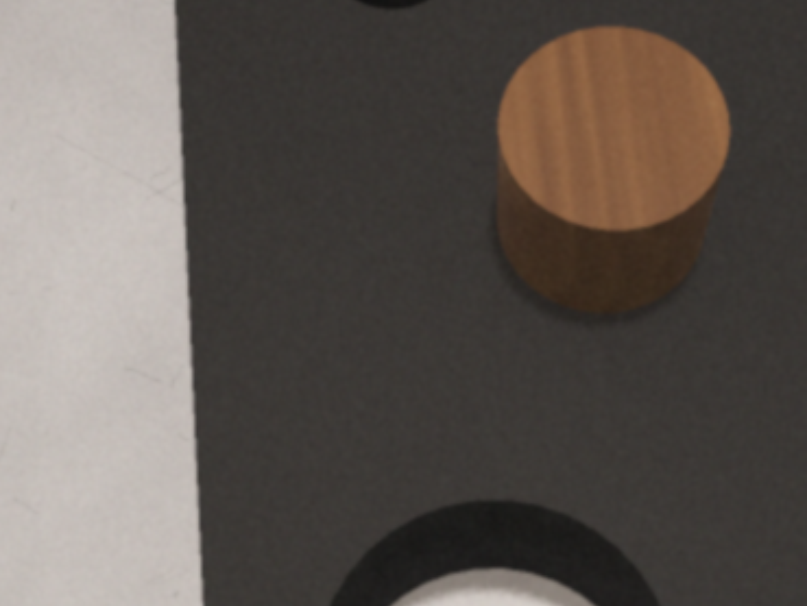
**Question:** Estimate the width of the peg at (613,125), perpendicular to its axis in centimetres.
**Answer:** 3

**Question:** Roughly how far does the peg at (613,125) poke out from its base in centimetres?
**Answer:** 3

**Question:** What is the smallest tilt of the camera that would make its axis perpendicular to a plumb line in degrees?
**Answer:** 67

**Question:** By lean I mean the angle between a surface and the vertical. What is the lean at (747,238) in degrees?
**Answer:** 90

